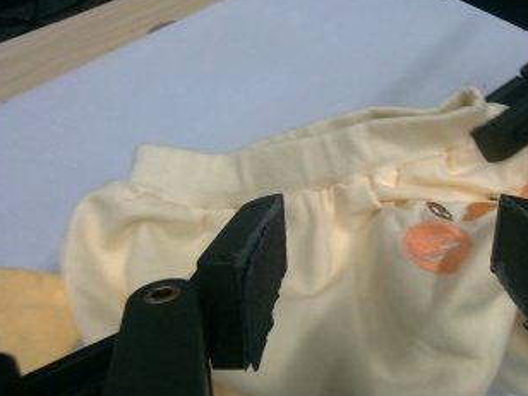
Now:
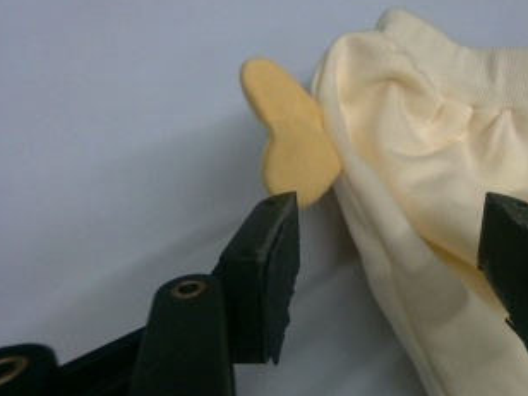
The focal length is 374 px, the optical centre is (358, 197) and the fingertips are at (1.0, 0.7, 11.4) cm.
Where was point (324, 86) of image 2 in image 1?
[66, 257]
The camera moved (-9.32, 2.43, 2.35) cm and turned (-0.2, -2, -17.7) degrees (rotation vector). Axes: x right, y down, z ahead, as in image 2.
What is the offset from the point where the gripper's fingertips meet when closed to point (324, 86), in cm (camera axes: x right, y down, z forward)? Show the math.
Same point in image 1: (66, 257)
Lens distortion: small
Without the rotation = (66, 257) rotated by (0.2, 2, 17.7) degrees = (82, 167)
Parallax in x = 82 - 324 = -242 px
Pixels from centre = 82 - 358 = -276 px
Depth = (focal length · move right - pixels from centre · move ahead) / parallax = (374 · (-9.32) - (-276) · 2.35) / (-242) = (-3485.68 - (-648.6)) / (-242) = -2837.08 / (-242) = 11.7 cm
Right of the camera = (x - centre x) · depth / focal length = (324 - 358) · 11.7 / 374 = -1.1 cm
Down from the camera = (y - centre y) · depth / focal length = (86 - 197) · 11.7 / 374 = -3.5 cm
From the fingertips = (right, down, depth) - fingertips = (-1.1, -3.5, 11.7) - (1.0, 0.7, 11.4) = (-2.1, -4.2, 0.3) cm
Is that point where the fingertips would close? no
